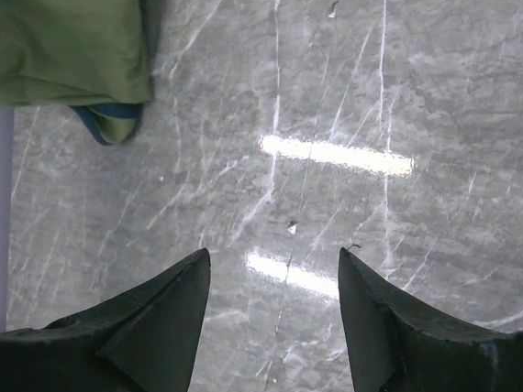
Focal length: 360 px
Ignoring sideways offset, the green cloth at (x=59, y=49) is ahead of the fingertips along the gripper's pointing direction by 29.5 cm.
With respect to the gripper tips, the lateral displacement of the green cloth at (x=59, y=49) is 23.9 cm to the left.
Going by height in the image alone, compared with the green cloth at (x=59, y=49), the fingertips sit lower.
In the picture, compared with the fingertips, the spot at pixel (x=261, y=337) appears lower.
